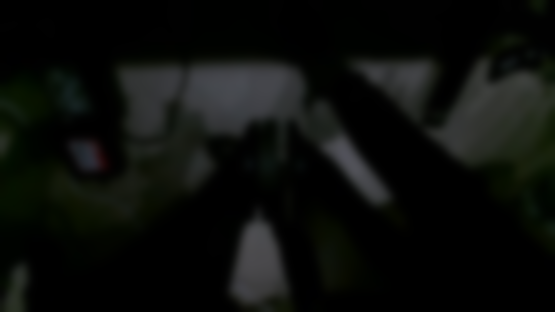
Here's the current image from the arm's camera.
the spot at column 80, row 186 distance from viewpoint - 0.43 m
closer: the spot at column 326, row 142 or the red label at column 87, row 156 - the red label at column 87, row 156
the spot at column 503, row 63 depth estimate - 0.58 m
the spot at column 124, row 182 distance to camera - 0.45 m
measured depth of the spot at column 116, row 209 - 0.48 m
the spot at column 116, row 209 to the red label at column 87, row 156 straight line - 0.15 m
